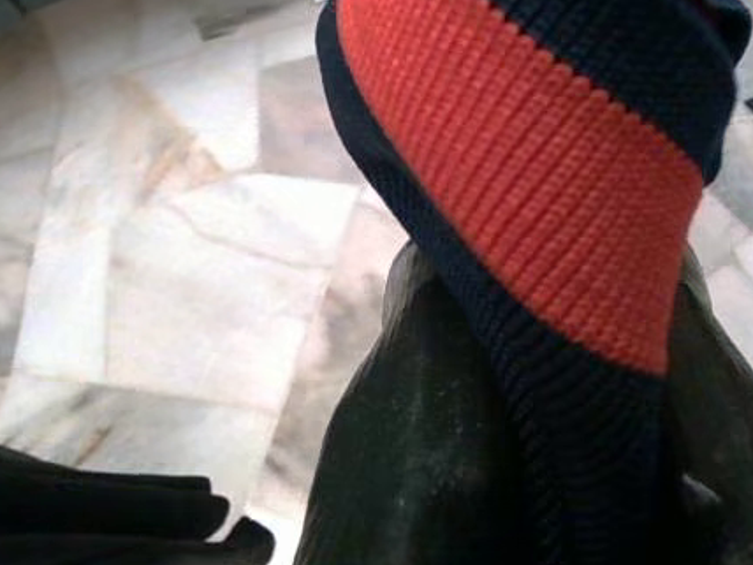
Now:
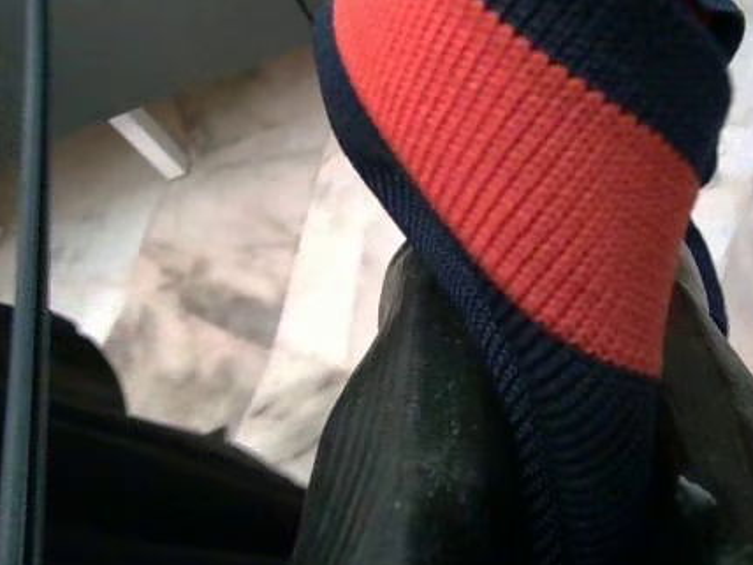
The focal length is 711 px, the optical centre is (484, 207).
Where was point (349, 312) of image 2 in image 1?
[100, 321]
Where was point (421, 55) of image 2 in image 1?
moved
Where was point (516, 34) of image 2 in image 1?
moved
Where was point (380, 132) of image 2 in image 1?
on the gripper
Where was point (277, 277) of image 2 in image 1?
[8, 295]
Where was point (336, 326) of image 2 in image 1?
[87, 338]
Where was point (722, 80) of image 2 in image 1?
on the gripper
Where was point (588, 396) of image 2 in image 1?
on the gripper
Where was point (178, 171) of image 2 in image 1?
out of view
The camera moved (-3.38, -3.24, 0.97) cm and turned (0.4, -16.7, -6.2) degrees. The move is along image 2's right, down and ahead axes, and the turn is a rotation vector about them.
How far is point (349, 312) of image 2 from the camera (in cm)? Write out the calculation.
Match in image 1: (100, 321)
Lens distortion: small
Corrected for the turn = (100, 321) rotated by (-0.4, 16.7, 6.2) degrees = (328, 287)
Parallax in y = 287 − 312 = -25 px
Pixels from centre = 287 − 207 = 80 px
Depth = (focal length × move down − pixels from centre × move ahead) ÷ parallax = (711 × (-3.24) − 80 × 0.97) ÷ (-25) = (-2303.64 − 77.6) ÷ (-25) = -2381.24 ÷ (-25) = 95.2 cm
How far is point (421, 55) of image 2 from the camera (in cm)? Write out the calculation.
Match in image 1: it moved, so can't triangulate
Depth by eye ≈ 5.9 cm
